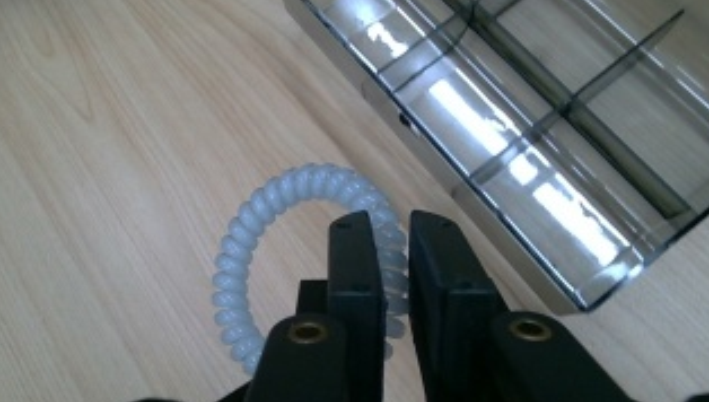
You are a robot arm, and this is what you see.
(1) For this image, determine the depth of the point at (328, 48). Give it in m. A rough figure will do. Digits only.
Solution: 0.22
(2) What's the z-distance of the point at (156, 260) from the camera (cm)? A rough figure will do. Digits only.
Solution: 22
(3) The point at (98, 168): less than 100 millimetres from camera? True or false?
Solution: false
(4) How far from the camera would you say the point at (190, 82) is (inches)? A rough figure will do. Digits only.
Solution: 10
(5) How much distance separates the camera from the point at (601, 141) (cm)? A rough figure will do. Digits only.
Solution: 21
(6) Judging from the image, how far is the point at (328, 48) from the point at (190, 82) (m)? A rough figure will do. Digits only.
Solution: 0.07
